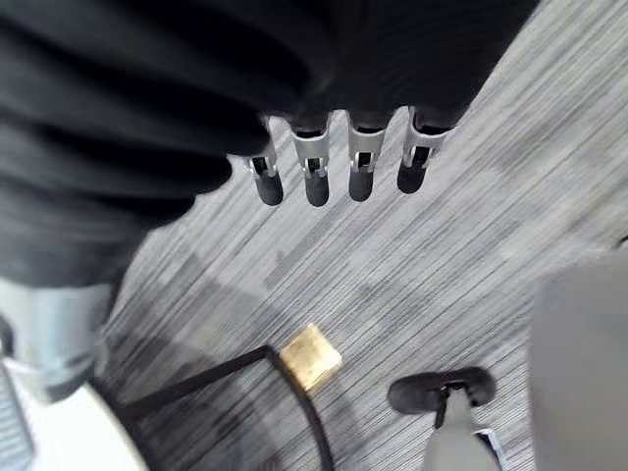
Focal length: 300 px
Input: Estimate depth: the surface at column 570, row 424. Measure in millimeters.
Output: 126 millimeters
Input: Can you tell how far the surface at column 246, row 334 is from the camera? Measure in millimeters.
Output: 689 millimeters
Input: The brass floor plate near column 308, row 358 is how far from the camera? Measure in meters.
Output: 0.631 meters
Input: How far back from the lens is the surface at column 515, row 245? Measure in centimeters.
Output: 52.3 centimeters
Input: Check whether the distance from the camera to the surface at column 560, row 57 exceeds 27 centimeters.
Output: yes
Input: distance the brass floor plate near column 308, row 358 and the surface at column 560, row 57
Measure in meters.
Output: 0.759 meters
